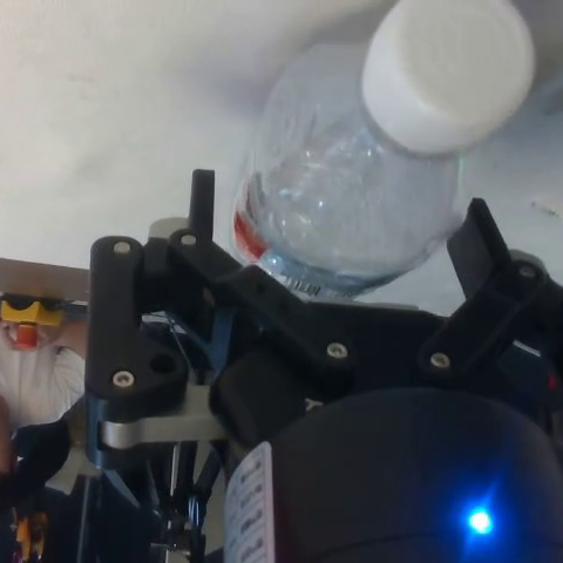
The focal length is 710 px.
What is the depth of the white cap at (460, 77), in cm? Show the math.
True size ≈ 3.5 cm
Edge pixels: (361, 77), (534, 77)
Size in pixels = 534 − 361 = 173 px
Depth = focal length × true size / size in pixels = 710 × 3.5 / 173 = 14.4 cm
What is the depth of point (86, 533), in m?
3.899
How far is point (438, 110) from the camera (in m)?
0.144
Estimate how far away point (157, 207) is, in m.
0.409
